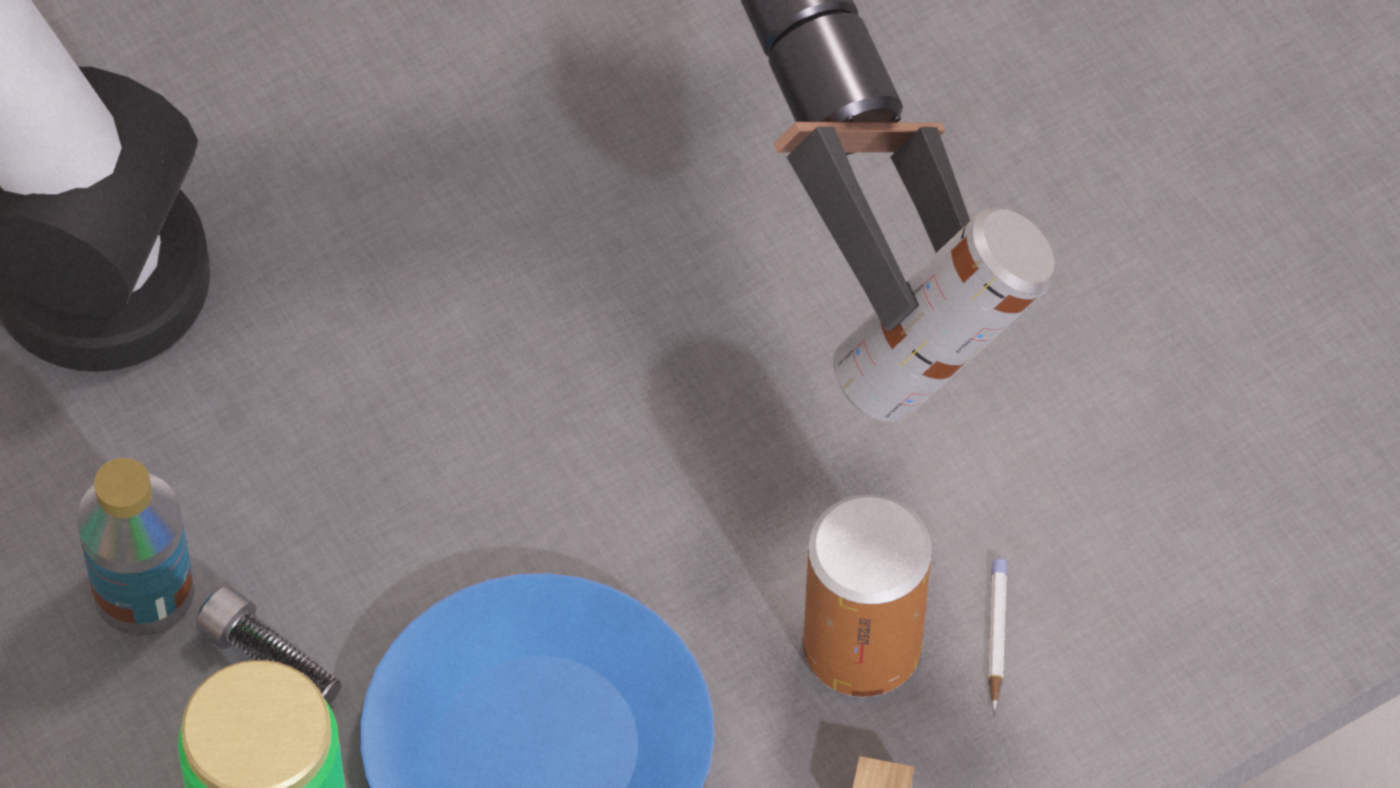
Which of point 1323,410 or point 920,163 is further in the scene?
point 1323,410

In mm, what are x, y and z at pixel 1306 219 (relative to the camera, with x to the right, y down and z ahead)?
(355, -102, 2861)

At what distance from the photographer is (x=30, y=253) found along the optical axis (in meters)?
2.720

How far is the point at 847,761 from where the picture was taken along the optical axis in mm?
2687

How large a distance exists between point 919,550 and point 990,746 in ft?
0.465

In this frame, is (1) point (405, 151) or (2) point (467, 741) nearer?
(2) point (467, 741)

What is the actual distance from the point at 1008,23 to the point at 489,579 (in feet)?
1.583

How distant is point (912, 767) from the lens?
2.652 metres

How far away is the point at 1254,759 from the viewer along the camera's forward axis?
2691 millimetres

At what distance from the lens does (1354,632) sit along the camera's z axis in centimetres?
272.8

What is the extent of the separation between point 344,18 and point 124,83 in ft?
0.756

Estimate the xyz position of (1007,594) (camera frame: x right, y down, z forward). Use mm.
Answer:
(172, 112, 2738)

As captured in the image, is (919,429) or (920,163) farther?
(919,429)

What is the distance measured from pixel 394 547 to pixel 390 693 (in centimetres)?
10.2

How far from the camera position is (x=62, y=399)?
279.6 centimetres

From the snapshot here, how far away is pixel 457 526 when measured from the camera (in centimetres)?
275.7

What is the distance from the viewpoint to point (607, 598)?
2.712m
